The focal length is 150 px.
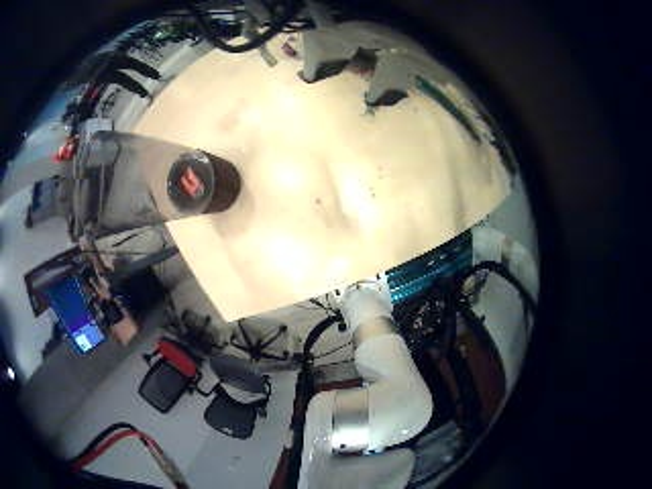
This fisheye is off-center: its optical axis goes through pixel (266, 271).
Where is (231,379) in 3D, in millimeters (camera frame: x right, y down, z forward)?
(-282, 897, 1065)

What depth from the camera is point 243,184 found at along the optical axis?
0.28m

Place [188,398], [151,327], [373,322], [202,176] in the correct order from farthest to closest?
1. [151,327]
2. [188,398]
3. [373,322]
4. [202,176]

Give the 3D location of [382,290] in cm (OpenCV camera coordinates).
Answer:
(28.2, 4.7, 31.1)

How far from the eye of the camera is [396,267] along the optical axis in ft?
0.96

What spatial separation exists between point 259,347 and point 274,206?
144.1 centimetres

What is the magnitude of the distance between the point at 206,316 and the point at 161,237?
1050 mm

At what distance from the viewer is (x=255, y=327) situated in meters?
1.51

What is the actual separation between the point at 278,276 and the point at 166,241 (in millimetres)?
1681

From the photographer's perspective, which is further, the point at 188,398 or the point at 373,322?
the point at 188,398

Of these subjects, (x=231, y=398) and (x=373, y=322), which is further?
(x=231, y=398)

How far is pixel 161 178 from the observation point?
126 mm

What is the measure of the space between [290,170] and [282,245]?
0.490 feet

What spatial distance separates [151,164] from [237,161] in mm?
209

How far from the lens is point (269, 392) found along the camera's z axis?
1033mm

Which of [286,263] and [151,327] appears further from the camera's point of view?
[151,327]

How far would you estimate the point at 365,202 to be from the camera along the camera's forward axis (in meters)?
0.23

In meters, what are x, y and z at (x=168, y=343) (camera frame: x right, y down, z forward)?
(-0.915, 0.681, 1.192)

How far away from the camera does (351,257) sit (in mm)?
278

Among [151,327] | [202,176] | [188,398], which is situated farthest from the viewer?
[151,327]

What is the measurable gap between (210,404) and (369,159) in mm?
1605

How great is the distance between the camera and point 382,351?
17.2 cm

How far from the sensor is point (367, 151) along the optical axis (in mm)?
192
